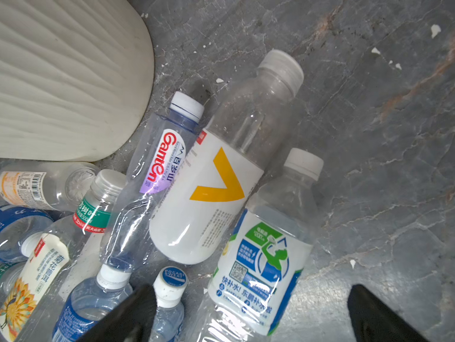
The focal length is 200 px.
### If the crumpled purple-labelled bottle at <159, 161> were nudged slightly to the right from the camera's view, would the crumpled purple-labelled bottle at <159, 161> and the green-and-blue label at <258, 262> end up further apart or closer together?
closer together

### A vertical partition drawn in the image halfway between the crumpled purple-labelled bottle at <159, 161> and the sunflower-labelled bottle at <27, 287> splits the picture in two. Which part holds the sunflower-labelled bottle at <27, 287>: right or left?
left

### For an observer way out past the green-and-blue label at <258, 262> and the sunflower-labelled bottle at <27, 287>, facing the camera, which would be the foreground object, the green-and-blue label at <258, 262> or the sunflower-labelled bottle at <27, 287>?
the sunflower-labelled bottle

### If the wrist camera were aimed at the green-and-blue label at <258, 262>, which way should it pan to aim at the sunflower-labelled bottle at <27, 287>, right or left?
left

